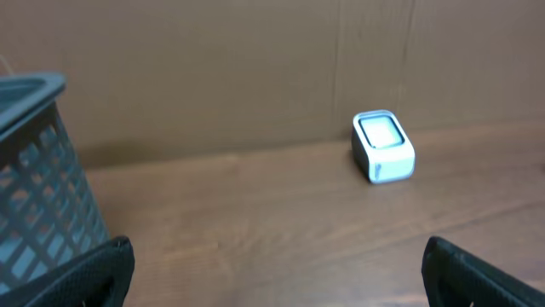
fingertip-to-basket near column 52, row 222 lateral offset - left: 9.1 inches
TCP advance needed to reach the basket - 6.1 inches
